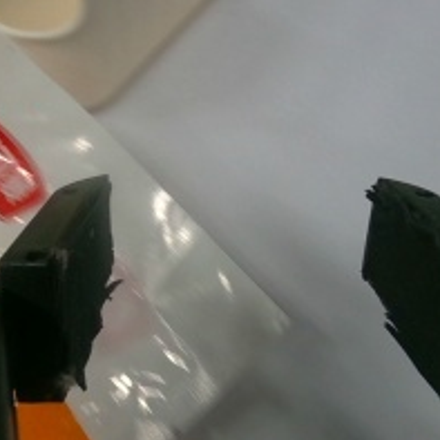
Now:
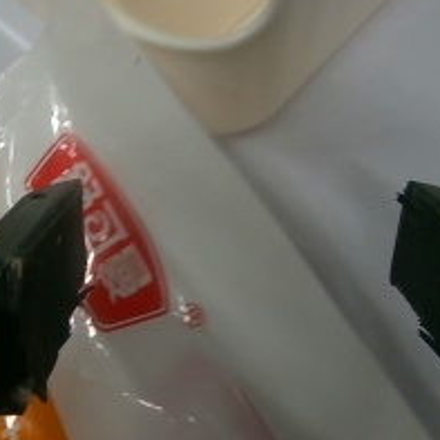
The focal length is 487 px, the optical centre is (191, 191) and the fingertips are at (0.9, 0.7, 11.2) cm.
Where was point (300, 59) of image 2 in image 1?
[124, 54]
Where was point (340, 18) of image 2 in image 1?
[151, 31]
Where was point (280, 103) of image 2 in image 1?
[119, 87]
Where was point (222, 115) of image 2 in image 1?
[77, 92]
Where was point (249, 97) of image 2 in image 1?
[91, 76]
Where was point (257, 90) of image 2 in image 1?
[97, 71]
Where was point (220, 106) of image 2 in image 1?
[72, 81]
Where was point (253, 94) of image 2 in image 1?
[94, 75]
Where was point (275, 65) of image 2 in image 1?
[104, 53]
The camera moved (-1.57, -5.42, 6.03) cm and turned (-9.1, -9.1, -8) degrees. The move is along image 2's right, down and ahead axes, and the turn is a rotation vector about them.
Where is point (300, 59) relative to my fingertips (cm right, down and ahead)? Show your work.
Match in image 1: (124, 54)
Lens distortion: small
Corrected for the turn = (124, 54) rotated by (9.1, 9.1, 8) degrees = (226, -36)
Parallax in y = -36 - 59 = -95 px
Pixels from centre = -36 - 191 = -227 px
Depth = (focal length * move down - pixels from centre * move ahead) / parallax = (487 * (-5.42) - (-227) * 6.03) / (-95) = (-2639.54 - (-1368.81)) / (-95) = -1270.73 / (-95) = 13.4 cm
Right of the camera = (x - centre x) * depth / focal length = (300 - 191) * 13.4 / 487 = 3.0 cm
Down from the camera = (y - centre y) * depth / focal length = (59 - 191) * 13.4 / 487 = -3.6 cm
From the fingertips = (right, down, depth) - fingertips = (3.0, -3.6, 13.4) - (0.9, 0.7, 11.2) = (2.1, -4.3, 2.2) cm
Would closing now pinch that exact spot? no
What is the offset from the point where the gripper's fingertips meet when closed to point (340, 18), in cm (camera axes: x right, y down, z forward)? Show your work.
Match in image 1: (151, 31)
Lens distortion: small
Corrected for the turn = (151, 31) rotated by (9.1, 9.1, 8) degrees = (258, -60)
Parallax in x = 258 - 340 = -82 px
Pixels from centre = 258 - 191 = 67 px
Depth = (focal length * move right - pixels from centre * move ahead) / parallax = (487 * (-1.57) - 67 * 6.03) / (-82) = (-764.59 - 404.01) / (-82) = -1168.6 / (-82) = 14.3 cm
Right of the camera = (x - centre x) * depth / focal length = (340 - 191) * 14.3 / 487 = 4.4 cm
Down from the camera = (y - centre y) * depth / focal length = (18 - 191) * 14.3 / 487 = -5.1 cm
From the fingertips = (right, down, depth) - fingertips = (4.4, -5.1, 14.3) - (0.9, 0.7, 11.2) = (3.5, -5.8, 3.1) cm
Would closing now pinch that exact spot? no
